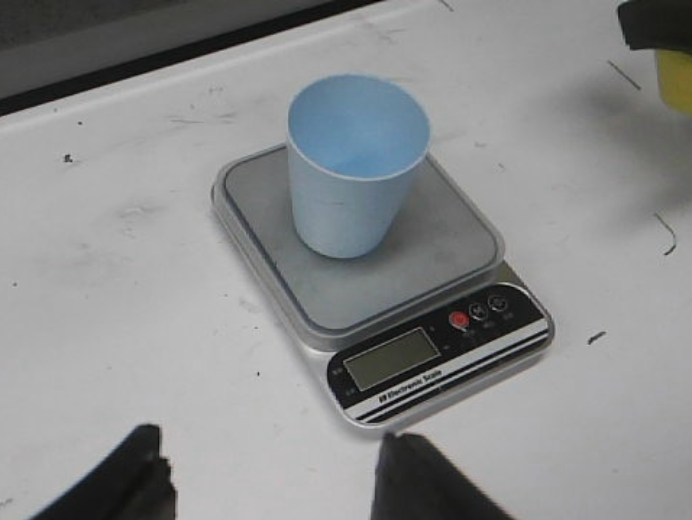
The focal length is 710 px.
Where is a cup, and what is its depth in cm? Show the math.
Pixel: (358, 129)
Edges: (358, 74), (358, 255)
Size in pixels = 255 - 74 = 181 px
Physical size ~ 9.9 cm
Depth = focal length * physical size / size in pixels = 710 * 9.9 / 181 = 38.8 cm
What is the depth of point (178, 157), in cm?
51.2
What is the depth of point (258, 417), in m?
0.406
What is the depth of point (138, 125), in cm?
52.7
